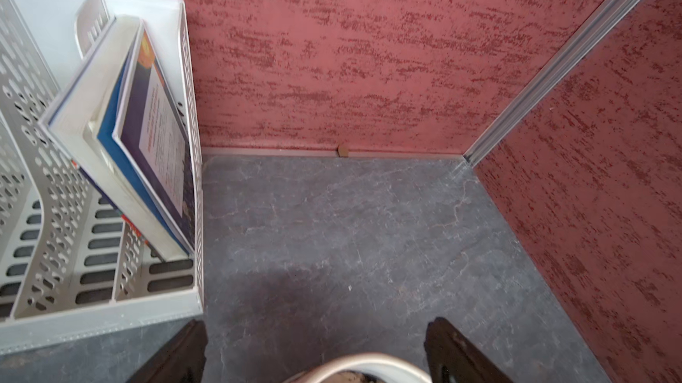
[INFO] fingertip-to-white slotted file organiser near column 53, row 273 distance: 39.6 centimetres
